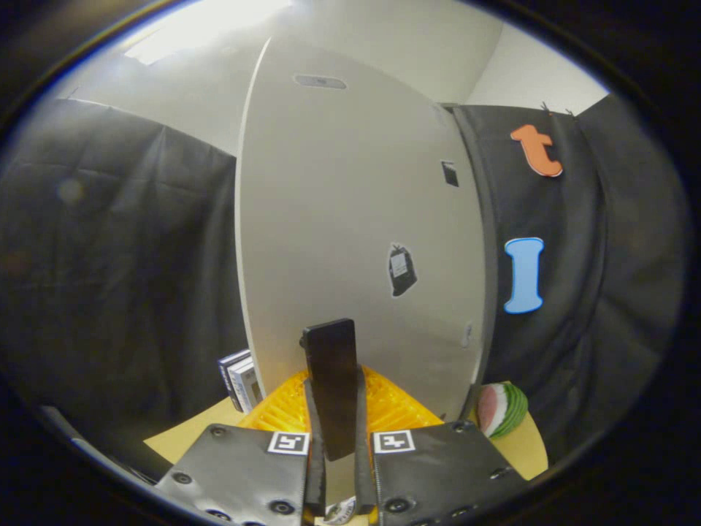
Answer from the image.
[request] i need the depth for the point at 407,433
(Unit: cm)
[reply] I'd estimate 6.2 centimetres.
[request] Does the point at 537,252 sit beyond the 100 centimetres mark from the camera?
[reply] No
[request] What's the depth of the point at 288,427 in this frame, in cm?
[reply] It's about 7.4 centimetres away.
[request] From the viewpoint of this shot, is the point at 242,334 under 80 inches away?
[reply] Yes
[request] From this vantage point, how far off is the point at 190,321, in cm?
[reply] That's 75.2 centimetres.
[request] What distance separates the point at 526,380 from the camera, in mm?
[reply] That's 725 millimetres.
